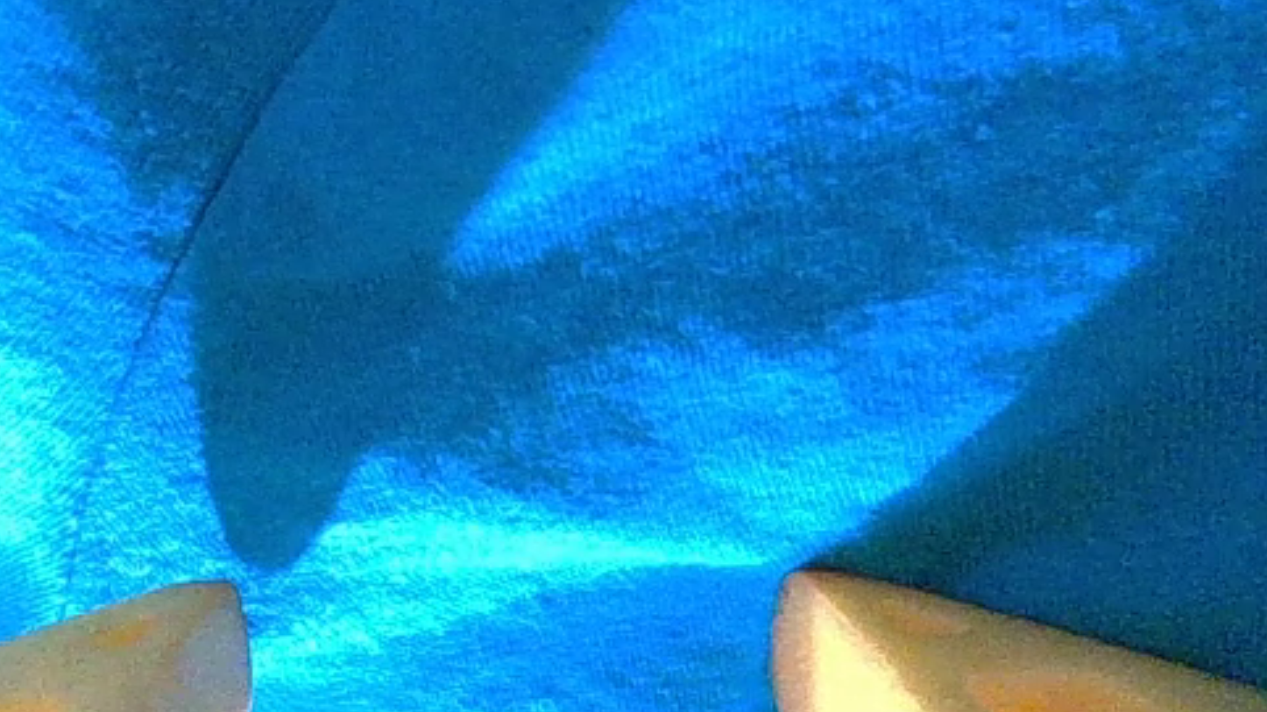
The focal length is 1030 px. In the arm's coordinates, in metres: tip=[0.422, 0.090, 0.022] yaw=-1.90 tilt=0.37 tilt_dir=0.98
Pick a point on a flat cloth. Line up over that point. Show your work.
Flat cloth: pixel (579, 1)
Where the gripper would land: (520, 626)
Gap right in the picture ≈ 0.005 m
Gap up in the picture ≈ 0.057 m
Picture right, in the arm's axes = (cos(yaw), sin(yaw)) = (cos(-1.90), sin(-1.90)) = (-0.323, -0.946)
Picture up, in the arm's axes = (-sin(yaw), cos(yaw)) = (0.946, -0.323)
Move = gap right × picture right + gap up × picture up = 0.005 × (-0.323, -0.946) + 0.057 × (0.946, -0.323) = (0.052, -0.023) m
New position = tip + move = (0.422, 0.090) + (0.052, -0.023) = (0.474, 0.067) m
Length of the move = √(0.052² + (-0.023)²) = 0.057 m
Lined up to begin with (within 0.02 m)? 0.057 ≥ 0.02, so no
